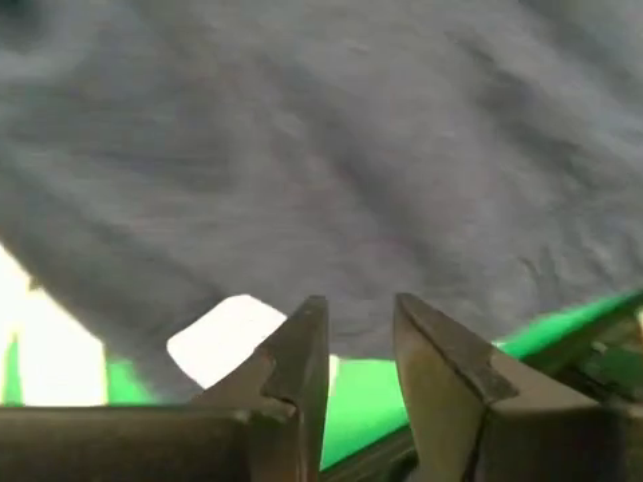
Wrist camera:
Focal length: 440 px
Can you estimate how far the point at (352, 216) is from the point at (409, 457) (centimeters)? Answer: around 12.5 centimeters
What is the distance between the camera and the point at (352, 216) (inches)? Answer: around 7.9 inches
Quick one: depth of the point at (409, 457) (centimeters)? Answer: around 21.7 centimeters
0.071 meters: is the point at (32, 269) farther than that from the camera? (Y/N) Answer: Y
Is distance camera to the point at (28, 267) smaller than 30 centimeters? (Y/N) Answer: Y
